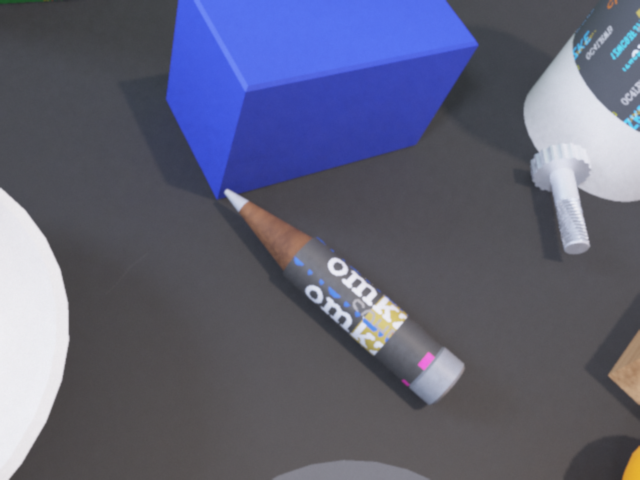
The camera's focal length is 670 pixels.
line length the bolt at (562, 180) to the point at (612, 185) = 33 millimetres
camera range gap the bolt at (562, 180) over the block at (308, 82) = 70 millimetres
camera-to-marker at (356, 305) distance = 221 millimetres
Distance (the marker at (356, 305), the block at (308, 82)) = 73 millimetres
